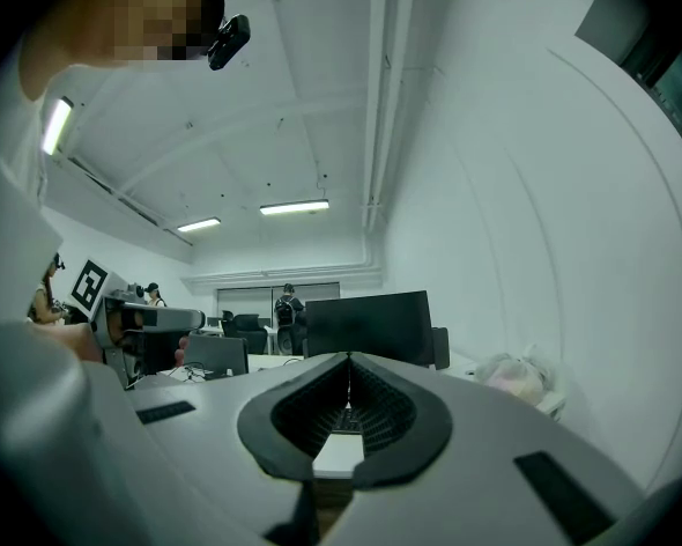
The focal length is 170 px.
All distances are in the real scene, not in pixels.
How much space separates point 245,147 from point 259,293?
3430mm

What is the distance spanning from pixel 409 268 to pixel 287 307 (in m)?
2.065

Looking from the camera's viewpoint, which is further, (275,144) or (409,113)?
(275,144)

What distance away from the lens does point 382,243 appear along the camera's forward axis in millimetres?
3962

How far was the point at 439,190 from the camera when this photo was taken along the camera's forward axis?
47.48 inches

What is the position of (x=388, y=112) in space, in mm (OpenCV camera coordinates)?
(415, -1447, 1210)

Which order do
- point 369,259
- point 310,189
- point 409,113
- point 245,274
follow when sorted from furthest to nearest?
point 245,274
point 369,259
point 310,189
point 409,113

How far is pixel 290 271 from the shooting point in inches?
150.57

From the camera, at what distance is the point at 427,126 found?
1150 millimetres

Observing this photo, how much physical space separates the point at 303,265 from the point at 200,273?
327.5cm

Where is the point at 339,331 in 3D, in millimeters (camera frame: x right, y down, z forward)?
(-10, 281, 819)

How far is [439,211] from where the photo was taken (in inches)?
50.08

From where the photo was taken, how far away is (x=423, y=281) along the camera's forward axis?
5.841 ft

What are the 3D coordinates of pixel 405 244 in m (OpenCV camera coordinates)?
(0.892, -0.397, 2.323)

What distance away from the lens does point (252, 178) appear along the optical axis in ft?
9.082

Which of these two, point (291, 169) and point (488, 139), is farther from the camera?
point (291, 169)

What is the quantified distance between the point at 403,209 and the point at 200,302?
5.700m

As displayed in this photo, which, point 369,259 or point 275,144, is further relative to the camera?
point 369,259

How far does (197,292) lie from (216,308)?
84.8cm

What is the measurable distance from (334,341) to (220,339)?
2.548 feet

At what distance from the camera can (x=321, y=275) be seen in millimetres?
4027

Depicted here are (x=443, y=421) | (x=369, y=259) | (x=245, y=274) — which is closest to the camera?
(x=443, y=421)

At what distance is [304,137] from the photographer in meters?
2.044
